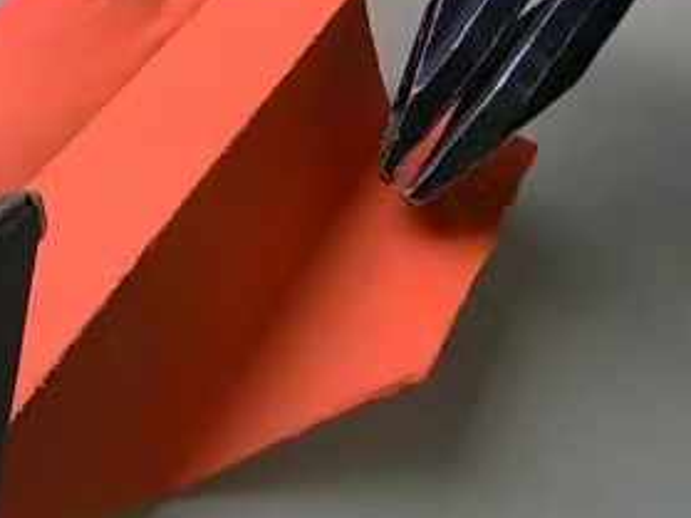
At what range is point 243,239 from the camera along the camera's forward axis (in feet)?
0.608

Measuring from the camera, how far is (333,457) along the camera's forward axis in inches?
7.53

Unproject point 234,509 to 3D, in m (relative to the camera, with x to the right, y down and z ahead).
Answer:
(-0.020, 0.045, 0.181)

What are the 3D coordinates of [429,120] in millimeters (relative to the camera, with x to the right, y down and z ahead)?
(17, -28, 195)

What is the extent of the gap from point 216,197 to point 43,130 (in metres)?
0.047

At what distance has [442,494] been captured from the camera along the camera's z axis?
194 mm

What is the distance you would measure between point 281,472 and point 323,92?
0.074 m

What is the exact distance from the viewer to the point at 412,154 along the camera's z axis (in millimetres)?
198

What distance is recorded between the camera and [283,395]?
0.190 m

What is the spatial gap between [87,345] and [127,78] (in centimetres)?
7.3

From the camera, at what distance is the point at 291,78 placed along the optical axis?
0.187m

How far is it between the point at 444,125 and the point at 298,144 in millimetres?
29

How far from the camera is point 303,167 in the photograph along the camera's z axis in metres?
0.197

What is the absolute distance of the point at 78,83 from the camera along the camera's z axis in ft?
0.668

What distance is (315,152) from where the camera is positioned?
200mm

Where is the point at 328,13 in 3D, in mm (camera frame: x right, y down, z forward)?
(-4, -50, 195)

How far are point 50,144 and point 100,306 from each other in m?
0.054

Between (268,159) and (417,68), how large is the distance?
36 mm
